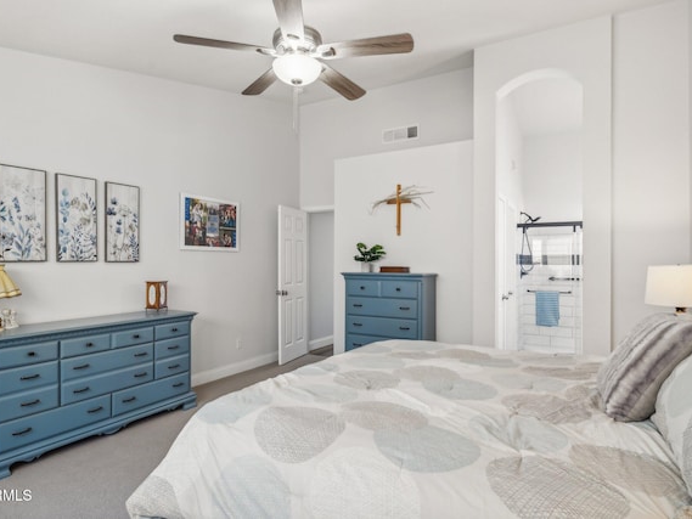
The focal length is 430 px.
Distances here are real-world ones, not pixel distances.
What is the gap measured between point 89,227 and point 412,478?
3.43m

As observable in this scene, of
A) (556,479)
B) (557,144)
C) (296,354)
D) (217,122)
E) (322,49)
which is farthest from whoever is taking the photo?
(557,144)

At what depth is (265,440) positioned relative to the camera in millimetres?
1382

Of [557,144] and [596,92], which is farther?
[557,144]

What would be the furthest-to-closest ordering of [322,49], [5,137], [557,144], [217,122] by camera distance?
[557,144]
[217,122]
[5,137]
[322,49]

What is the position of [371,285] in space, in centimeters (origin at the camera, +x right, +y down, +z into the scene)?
(25, 26, 435)

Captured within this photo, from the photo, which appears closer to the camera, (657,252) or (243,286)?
(657,252)

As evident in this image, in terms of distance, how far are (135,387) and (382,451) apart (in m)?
2.76

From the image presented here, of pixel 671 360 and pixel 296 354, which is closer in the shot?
pixel 671 360

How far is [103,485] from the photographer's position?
246 cm

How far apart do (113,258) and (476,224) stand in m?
3.25

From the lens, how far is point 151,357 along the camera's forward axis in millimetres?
3483

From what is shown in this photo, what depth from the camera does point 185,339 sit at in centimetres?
377

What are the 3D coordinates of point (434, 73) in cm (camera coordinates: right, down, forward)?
(96, -203, 473)

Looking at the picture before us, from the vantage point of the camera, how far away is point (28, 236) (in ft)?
10.3

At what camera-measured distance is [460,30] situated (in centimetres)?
359

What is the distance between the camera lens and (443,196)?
175 inches

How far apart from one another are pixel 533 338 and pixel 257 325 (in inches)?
143

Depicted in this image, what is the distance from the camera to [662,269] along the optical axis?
8.96ft

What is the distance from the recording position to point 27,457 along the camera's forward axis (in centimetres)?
265

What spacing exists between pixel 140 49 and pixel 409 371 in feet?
10.8

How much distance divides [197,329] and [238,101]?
259 cm

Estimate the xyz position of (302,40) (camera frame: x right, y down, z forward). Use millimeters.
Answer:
(-250, -1245, 2449)
